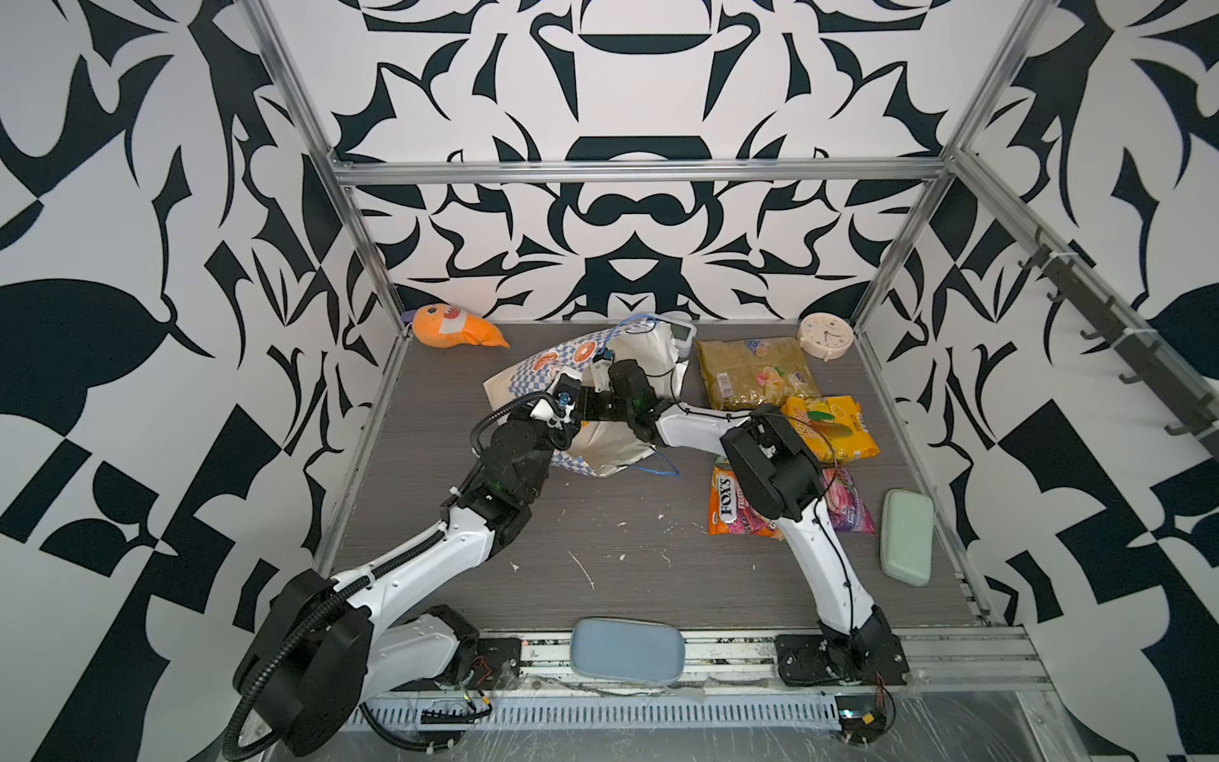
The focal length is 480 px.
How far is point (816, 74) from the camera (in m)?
0.838
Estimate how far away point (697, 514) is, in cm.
90.9
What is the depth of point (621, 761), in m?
0.677
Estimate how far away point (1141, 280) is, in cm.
61.3
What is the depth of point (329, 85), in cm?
85.0
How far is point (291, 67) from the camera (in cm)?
81.3
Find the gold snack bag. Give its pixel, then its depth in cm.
(735, 373), 107.4 cm
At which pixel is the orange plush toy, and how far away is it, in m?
(433, 325), 1.124 m
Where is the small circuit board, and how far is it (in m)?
(862, 717), 0.716 m
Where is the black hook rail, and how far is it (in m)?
(1197, 425), 0.514 m
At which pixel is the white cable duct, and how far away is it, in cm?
(431, 716), 73.5 cm
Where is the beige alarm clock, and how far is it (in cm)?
(824, 336), 117.2 cm
